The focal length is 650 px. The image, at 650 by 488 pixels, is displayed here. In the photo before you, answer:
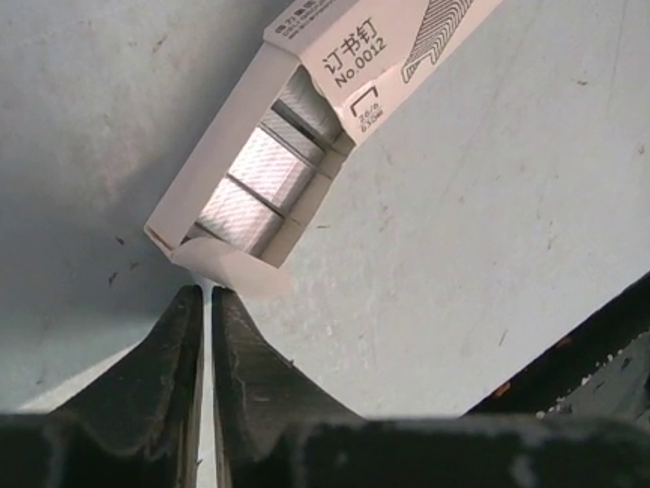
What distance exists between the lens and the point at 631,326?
341 millimetres

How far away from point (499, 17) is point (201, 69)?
0.096m

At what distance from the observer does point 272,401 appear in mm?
81

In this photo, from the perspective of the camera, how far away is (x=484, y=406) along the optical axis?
28.0cm

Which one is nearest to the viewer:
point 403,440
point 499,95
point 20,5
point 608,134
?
point 403,440

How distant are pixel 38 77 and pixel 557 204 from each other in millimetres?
193

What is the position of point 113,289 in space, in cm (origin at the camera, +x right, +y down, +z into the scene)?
(-4.6, 1.0, 13.4)

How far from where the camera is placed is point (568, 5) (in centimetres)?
20.6

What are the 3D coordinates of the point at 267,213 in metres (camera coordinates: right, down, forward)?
(-0.013, -0.007, 0.144)

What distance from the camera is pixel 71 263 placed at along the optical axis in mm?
125

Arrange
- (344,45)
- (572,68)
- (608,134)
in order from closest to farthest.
(344,45)
(572,68)
(608,134)

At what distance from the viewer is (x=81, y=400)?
80 millimetres

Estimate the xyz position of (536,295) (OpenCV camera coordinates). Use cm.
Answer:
(7.8, 1.9, 26.4)

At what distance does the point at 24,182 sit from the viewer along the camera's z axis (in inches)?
4.42

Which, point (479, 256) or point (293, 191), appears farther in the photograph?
point (479, 256)

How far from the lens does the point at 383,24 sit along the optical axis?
132mm

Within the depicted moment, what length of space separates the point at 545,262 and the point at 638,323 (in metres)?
0.114

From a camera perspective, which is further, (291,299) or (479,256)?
(479,256)

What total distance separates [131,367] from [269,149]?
0.205ft

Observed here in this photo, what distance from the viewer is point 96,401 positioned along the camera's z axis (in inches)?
3.07

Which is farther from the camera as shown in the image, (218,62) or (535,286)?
(535,286)

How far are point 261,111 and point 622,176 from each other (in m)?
0.193
